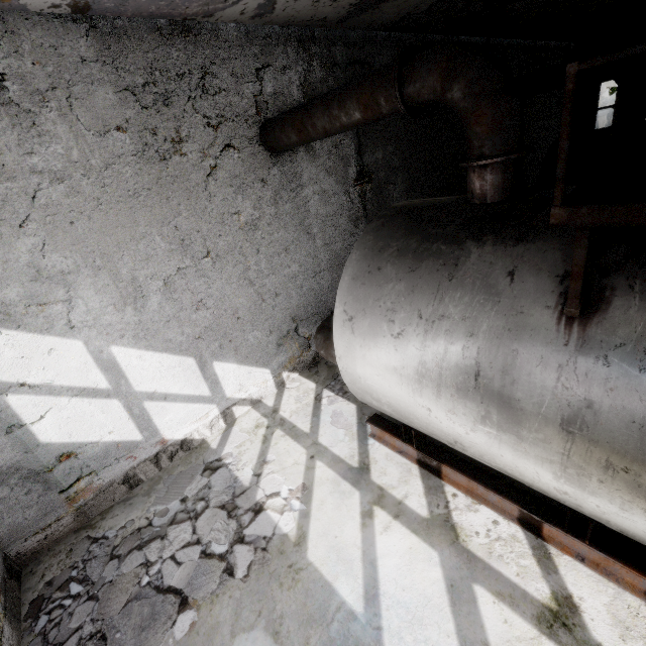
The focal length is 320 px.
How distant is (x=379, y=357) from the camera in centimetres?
409

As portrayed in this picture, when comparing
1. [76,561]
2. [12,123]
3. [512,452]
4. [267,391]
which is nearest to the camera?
[512,452]

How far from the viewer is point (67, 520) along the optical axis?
534 cm

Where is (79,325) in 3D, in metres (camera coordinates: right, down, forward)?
(-3.71, 0.04, 4.91)

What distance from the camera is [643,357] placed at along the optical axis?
2287 millimetres

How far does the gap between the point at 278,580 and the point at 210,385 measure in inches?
142

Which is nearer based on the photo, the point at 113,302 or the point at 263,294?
the point at 113,302

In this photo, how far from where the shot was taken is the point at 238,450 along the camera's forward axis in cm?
625

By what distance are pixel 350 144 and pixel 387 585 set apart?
8.33 meters

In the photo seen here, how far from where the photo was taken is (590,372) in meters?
2.50

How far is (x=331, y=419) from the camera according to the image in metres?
6.46

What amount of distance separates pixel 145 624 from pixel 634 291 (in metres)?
6.18

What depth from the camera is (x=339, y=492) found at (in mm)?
5027

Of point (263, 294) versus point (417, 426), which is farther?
point (263, 294)

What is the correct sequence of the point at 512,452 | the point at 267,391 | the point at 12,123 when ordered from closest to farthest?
the point at 512,452
the point at 12,123
the point at 267,391

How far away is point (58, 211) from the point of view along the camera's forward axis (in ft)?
14.7

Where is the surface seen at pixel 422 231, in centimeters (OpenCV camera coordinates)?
(122, -112, 395)

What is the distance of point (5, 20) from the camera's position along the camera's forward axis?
3.83 metres

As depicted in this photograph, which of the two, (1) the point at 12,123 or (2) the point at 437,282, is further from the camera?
(1) the point at 12,123

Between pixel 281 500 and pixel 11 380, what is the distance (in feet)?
13.9

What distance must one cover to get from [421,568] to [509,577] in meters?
0.95

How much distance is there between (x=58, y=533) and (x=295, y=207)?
7252 millimetres

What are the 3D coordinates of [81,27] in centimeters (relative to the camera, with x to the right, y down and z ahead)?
(-320, -390, 427)
